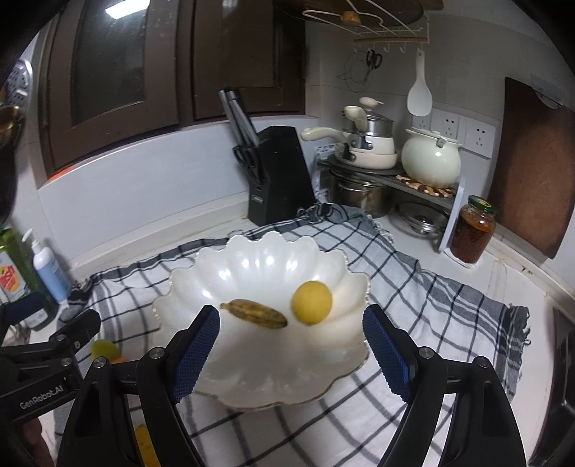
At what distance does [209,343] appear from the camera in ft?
0.307

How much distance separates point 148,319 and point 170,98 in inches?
17.38

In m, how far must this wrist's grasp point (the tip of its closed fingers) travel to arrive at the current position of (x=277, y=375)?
0.158

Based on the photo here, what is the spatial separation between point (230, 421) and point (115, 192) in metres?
0.467

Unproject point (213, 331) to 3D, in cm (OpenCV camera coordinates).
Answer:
(-3.9, 4.2, 10.1)

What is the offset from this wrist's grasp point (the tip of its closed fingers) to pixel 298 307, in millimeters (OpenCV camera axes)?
(9, 44, 158)

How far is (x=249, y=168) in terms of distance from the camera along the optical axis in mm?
462

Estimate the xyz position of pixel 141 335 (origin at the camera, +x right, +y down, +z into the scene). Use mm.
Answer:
(-236, 139, 271)

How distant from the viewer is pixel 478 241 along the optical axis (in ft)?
1.195

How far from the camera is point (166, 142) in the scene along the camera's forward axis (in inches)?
14.98

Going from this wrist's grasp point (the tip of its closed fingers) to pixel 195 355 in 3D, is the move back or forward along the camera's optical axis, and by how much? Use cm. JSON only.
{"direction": "back", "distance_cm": 5.1}

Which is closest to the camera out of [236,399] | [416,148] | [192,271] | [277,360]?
[236,399]

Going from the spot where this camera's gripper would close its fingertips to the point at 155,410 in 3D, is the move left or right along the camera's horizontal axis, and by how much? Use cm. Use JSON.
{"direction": "left", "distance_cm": 4.0}

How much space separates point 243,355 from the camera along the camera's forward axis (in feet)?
0.841

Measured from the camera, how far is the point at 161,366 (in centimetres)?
6.2

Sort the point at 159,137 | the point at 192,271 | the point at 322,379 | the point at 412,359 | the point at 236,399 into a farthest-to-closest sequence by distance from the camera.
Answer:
the point at 159,137 > the point at 192,271 > the point at 322,379 > the point at 236,399 > the point at 412,359

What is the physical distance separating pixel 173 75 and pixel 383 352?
555mm

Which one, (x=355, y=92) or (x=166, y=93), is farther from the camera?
(x=355, y=92)

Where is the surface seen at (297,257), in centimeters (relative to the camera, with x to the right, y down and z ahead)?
(1.2, 1.7, 36.7)

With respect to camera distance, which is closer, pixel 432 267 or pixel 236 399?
pixel 236 399

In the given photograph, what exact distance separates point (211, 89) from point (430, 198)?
0.578m

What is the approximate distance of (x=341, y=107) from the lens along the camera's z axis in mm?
595

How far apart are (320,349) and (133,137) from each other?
1.762 feet

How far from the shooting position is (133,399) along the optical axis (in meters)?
0.184

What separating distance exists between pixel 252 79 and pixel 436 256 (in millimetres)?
653

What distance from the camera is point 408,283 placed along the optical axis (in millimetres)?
358
